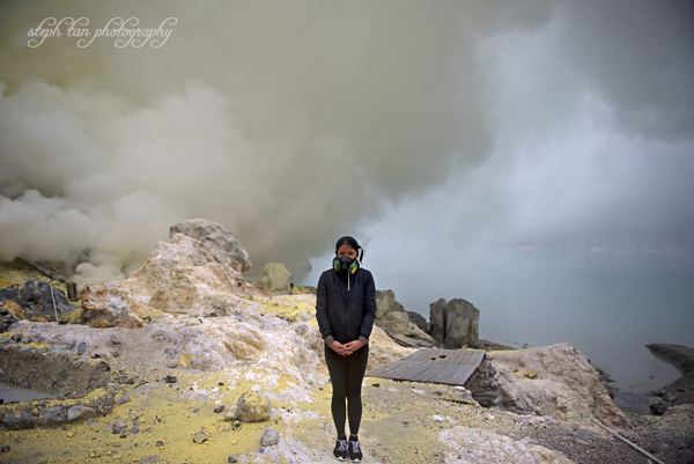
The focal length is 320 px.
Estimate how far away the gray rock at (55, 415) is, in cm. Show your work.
Edge pixels: (40, 414), (65, 414)
Real size ~ 23.4 cm
Size in the image = 65 - 40 = 25 px
Depth = focal length * real size / size in the image = 320 * 23.4 / 25 = 299.5 cm
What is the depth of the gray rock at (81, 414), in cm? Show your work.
Edge pixels: (67, 415), (95, 410)
Real size ~ 28.2 cm
Size in the image = sqrt((95 - 67)**2 + (415 - 410)**2) = 28 px
Depth = focal length * real size / size in the image = 320 * 28.2 / 28 = 322.3 cm
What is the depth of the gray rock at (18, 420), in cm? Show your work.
Edge pixels: (2, 421), (34, 421)
Real size ~ 28.9 cm
Size in the image = 34 - 2 = 32 px
Depth = focal length * real size / size in the image = 320 * 28.9 / 32 = 289.0 cm
